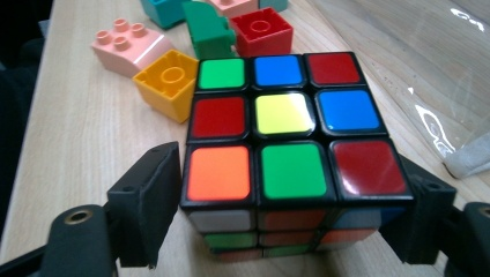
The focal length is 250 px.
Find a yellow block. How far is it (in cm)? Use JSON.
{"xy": [168, 83], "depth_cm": 13.5}
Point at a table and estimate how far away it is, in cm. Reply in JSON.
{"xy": [87, 139], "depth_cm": 14.3}
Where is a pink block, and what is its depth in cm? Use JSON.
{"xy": [124, 46], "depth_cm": 15.7}
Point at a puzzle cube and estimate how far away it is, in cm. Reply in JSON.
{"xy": [283, 133], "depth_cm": 6.8}
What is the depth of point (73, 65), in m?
0.184
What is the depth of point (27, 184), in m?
0.128
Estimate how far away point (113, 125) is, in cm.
14.8
